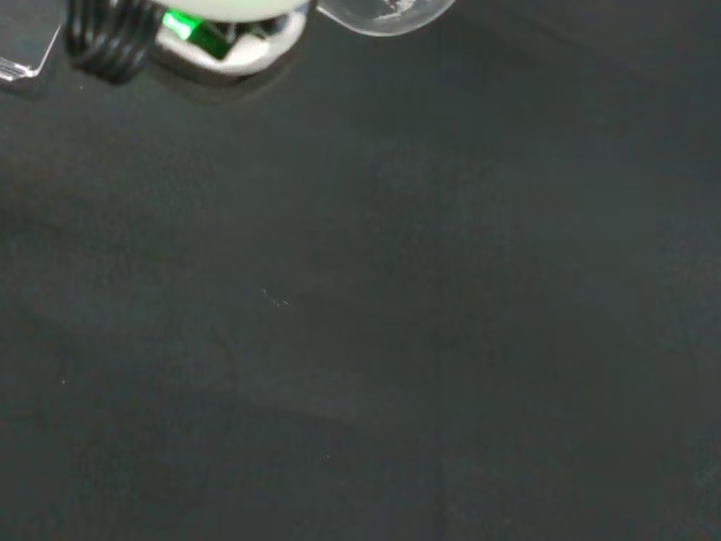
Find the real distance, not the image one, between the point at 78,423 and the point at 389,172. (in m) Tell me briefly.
Around 0.248 metres, point to point.
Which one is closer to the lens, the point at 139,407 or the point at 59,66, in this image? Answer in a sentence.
The nearer one is the point at 139,407.
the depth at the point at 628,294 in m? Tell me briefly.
Around 0.517 metres.
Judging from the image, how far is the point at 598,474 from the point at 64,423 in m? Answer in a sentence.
They're about 0.302 metres apart.
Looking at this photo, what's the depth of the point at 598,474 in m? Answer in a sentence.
I'd estimate 0.426 metres.
